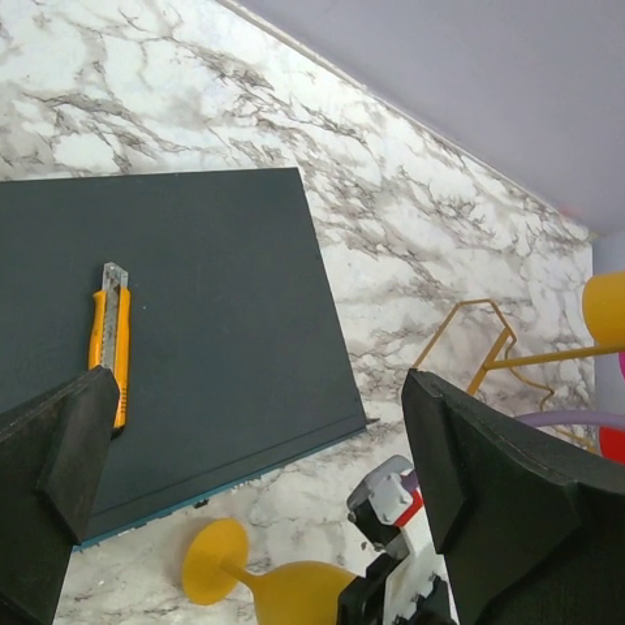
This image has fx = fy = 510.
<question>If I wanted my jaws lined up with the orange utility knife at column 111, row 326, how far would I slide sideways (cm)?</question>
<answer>12.9 cm left, roughly.</answer>
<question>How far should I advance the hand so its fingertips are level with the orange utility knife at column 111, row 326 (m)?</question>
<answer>0.175 m forward.</answer>
